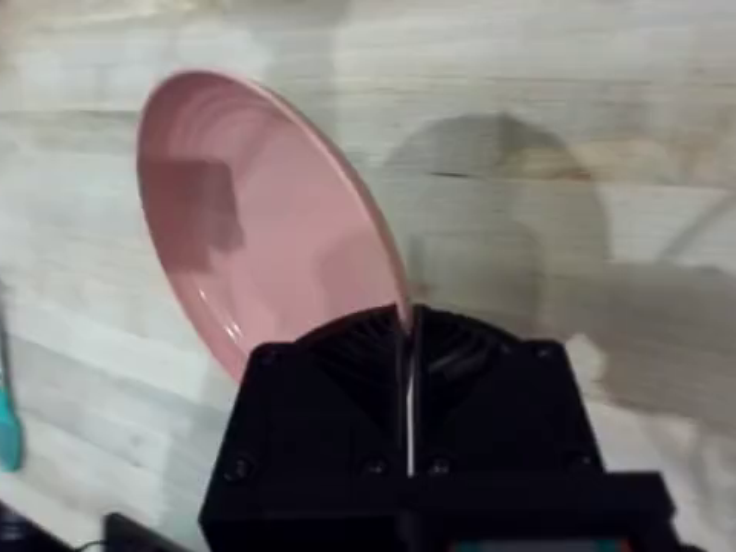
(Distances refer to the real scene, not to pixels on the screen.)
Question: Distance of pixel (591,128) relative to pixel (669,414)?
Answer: About 18.1 centimetres

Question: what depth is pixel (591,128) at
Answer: About 34.1 centimetres

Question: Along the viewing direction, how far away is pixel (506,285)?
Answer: About 37.7 centimetres

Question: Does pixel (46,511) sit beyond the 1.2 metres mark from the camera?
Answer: No

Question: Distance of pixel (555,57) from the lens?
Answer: About 35.0 centimetres

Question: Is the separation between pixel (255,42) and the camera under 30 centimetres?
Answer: No

